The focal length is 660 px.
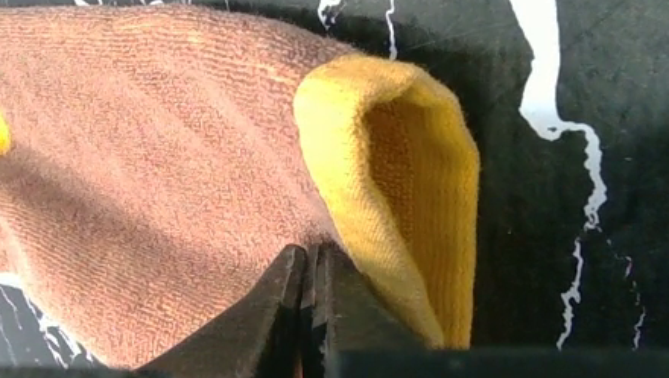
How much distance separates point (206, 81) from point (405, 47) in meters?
0.051

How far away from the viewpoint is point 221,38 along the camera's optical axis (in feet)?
0.461

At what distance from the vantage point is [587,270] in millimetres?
114

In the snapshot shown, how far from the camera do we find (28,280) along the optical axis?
23.4 cm

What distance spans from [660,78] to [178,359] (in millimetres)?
79

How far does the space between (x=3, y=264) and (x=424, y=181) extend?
0.755ft

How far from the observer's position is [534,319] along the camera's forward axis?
0.406ft

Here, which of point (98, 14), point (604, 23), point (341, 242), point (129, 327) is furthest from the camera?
point (129, 327)

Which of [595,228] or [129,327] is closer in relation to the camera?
[595,228]

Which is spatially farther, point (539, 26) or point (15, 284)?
point (15, 284)

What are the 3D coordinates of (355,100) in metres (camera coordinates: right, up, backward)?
(0.003, 0.015, -0.111)

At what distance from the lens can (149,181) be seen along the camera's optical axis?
191 millimetres

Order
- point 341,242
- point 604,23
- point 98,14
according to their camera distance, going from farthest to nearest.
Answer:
point 98,14
point 341,242
point 604,23

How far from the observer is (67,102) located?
208 millimetres

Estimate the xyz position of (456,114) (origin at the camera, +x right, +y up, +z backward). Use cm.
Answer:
(2.1, 1.3, -11.4)

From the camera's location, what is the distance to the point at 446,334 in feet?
0.433

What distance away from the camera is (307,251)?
15.1 centimetres

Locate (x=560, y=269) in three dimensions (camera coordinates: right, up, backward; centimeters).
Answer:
(4.0, -1.4, -11.7)

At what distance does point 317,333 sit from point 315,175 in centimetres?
3.8

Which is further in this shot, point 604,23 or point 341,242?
point 341,242

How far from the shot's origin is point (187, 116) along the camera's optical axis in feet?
0.550

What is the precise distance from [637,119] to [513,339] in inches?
1.97

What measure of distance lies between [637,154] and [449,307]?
47mm
